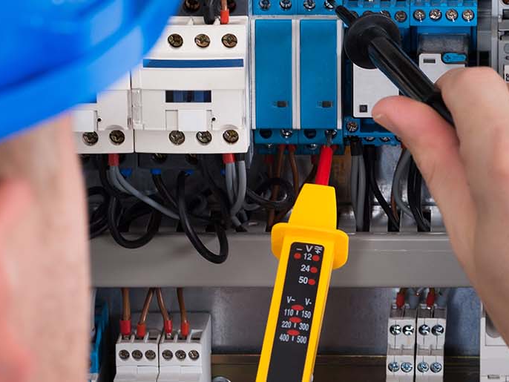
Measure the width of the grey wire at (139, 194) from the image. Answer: I'd say 0.003 meters.
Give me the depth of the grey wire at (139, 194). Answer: The grey wire at (139, 194) sits about 0.652 meters away.
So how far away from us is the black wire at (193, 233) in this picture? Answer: Around 0.643 meters.
